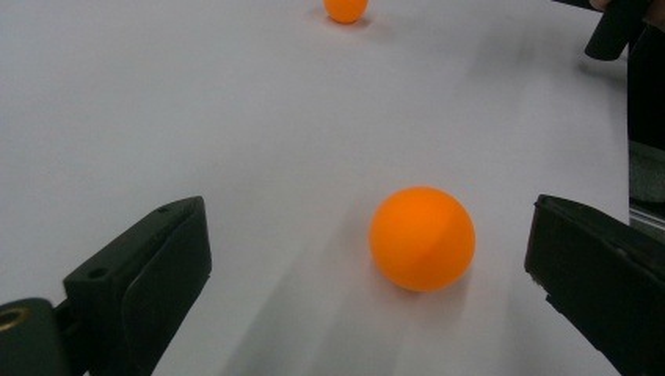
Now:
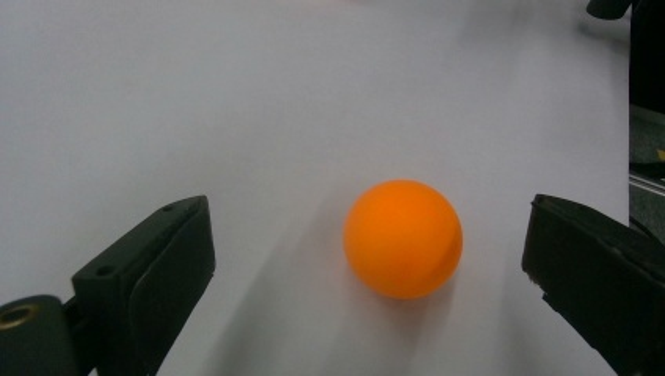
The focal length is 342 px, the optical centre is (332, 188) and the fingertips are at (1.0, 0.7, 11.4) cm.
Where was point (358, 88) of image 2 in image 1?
[376, 112]
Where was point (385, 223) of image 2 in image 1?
[407, 223]
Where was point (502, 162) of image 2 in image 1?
[511, 178]
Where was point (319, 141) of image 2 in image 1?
[341, 157]
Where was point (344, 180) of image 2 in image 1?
[365, 192]
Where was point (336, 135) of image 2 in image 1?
[357, 152]
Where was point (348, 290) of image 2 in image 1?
[370, 289]
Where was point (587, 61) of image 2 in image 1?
[587, 96]
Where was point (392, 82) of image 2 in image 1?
[407, 107]
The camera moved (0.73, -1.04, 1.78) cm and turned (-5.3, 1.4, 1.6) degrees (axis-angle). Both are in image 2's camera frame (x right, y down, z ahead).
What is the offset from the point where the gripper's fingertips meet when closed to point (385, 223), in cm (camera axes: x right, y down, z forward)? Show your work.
Same point in image 1: (407, 223)
Lens distortion: small
With the camera's turn undone = (407, 223) rotated by (5.3, -1.4, -1.6) degrees = (398, 189)
Disparity in y = 189 - 223 = -34 px
Pixels from centre = 189 - 188 = 1 px
Depth = (focal length * move down - pixels from centre * move ahead) / disparity = (342 * (-1.04) - 1 * 1.78) / (-34) = (-355.68 - 1.78) / (-34) = -357.46 / (-34) = 10.5 cm
Right of the camera = (x - centre x) * depth / focal length = (385 - 332) * 10.5 / 342 = 1.6 cm
Down from the camera = (y - centre y) * depth / focal length = (223 - 188) * 10.5 / 342 = 1.1 cm
Offset = (right, down, depth) - fingertips = (1.6, 1.1, 10.5) - (1.0, 0.7, 11.4) = (0.6, 0.4, -0.9) cm
Between the fingers? yes
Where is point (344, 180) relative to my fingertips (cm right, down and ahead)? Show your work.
Same point in image 1: (365, 192)
Lens distortion: small
With the camera's turn undone = (365, 192) rotated by (5.3, -1.4, -1.6) degrees = (356, 160)
Disparity in y = 160 - 180 = -20 px
Pixels from centre = 160 - 188 = -28 px
Depth = (focal length * move down - pixels from centre * move ahead) / disparity = (342 * (-1.04) - (-28) * 1.78) / (-20) = (-355.68 - (-49.84)) / (-20) = -305.84 / (-20) = 15.3 cm
Right of the camera = (x - centre x) * depth / focal length = (344 - 332) * 15.3 / 342 = 0.5 cm
Down from the camera = (y - centre y) * depth / focal length = (180 - 188) * 15.3 / 342 = -0.4 cm
Offset = (right, down, depth) - fingertips = (0.5, -0.4, 15.3) - (1.0, 0.7, 11.4) = (-0.5, -1.1, 3.9) cm
Between the fingers? no
